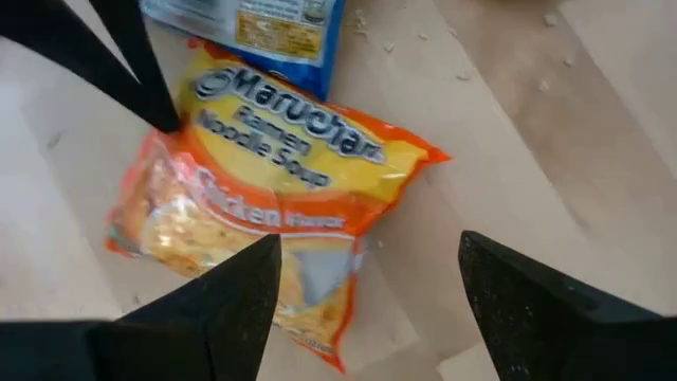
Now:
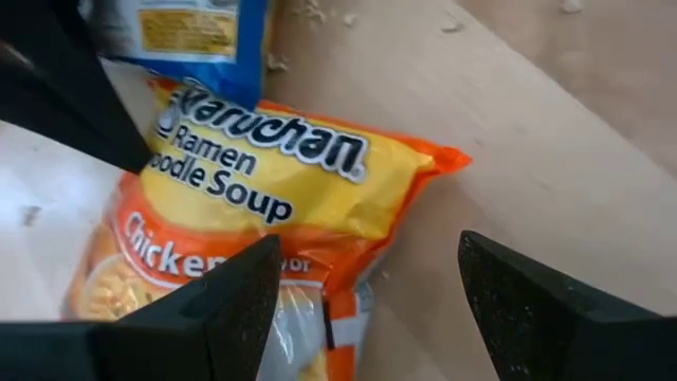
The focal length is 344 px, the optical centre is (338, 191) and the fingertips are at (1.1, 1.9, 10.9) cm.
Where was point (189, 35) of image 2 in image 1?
[282, 40]
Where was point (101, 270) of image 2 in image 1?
[170, 210]
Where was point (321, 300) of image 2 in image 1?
[351, 248]
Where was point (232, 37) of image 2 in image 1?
[318, 47]
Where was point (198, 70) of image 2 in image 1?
[284, 67]
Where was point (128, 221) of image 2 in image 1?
[196, 174]
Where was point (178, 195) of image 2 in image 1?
[246, 160]
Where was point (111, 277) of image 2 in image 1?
[184, 218]
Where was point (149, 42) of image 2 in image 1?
[242, 37]
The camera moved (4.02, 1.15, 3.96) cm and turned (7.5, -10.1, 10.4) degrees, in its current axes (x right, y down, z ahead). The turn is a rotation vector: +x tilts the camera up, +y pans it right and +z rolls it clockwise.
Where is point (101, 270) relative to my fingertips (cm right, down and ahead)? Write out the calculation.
Match in image 1: (170, 210)
Lens distortion: small
With the camera's turn undone = (170, 210) rotated by (-7.5, 10.1, -10.4) degrees = (247, 276)
Disparity in x = 247 - 101 = 146 px
Pixels from centre = 247 - 338 = -91 px
Depth = (focal length * move right - pixels from centre * move ahead) / disparity = (344 * 4.02 - (-91) * 3.96) / 146 = (1382.88 - (-360.36)) / 146 = 1743.24 / 146 = 11.9 cm
Right of the camera = (x - centre x) * depth / focal length = (101 - 338) * 11.9 / 344 = -8.2 cm
Down from the camera = (y - centre y) * depth / focal length = (270 - 191) * 11.9 / 344 = 2.7 cm
From the fingertips = (right, down, depth) - fingertips = (-8.2, 2.7, 11.9) - (1.1, 1.9, 10.9) = (-9.3, 0.8, 1.0) cm
Would closing now pinch that exact spot? no
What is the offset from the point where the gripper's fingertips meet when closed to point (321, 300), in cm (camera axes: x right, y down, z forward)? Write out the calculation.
Match in image 1: (351, 248)
Lens distortion: small
With the camera's turn undone = (351, 248) rotated by (-7.5, 10.1, -10.4) degrees = (429, 288)
Disparity in x = 429 - 321 = 108 px
Pixels from centre = 429 - 338 = 91 px
Depth = (focal length * move right - pixels from centre * move ahead) / disparity = (344 * 4.02 - 91 * 3.96) / 108 = (1382.88 - 360.36) / 108 = 1022.52 / 108 = 9.5 cm
Right of the camera = (x - centre x) * depth / focal length = (321 - 338) * 9.5 / 344 = -0.5 cm
Down from the camera = (y - centre y) * depth / focal length = (300 - 191) * 9.5 / 344 = 3.0 cm
From the fingertips = (right, down, depth) - fingertips = (-0.5, 3.0, 9.5) - (1.1, 1.9, 10.9) = (-1.6, 1.1, -1.4) cm
Would closing now pinch that exact spot? yes
